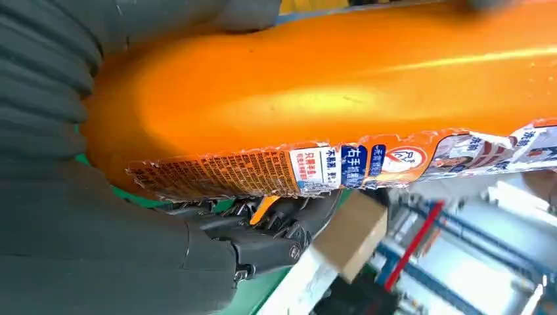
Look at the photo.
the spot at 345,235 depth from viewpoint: 83.6 centimeters
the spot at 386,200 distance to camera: 87.1 centimeters
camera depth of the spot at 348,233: 83.5 centimeters
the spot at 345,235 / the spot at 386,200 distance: 16.9 centimeters
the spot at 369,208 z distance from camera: 84.9 centimeters
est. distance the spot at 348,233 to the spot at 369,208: 10.0 centimeters
